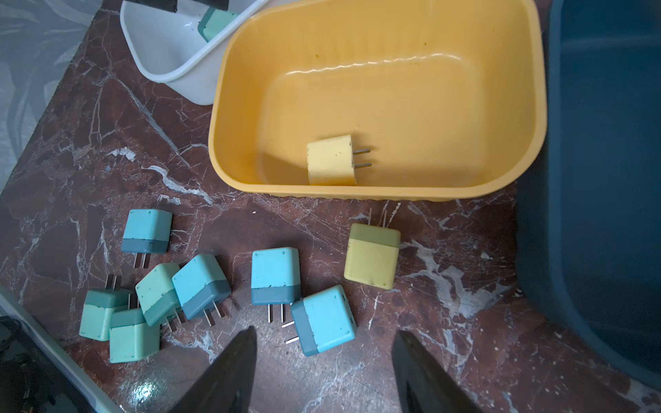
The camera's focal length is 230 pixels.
[request] Measuring horizontal pixel position from the image's left edge, is the pale yellow plug at pixel column 331, row 167 nearer to that edge than the teal plug at pixel column 108, row 300?
[reply] No
[request] Which way, left or right in the camera view, would the teal plug at pixel column 108, row 300 need to slide to close the horizontal gap with the pale yellow plug at pixel column 331, row 167?
[reply] Right
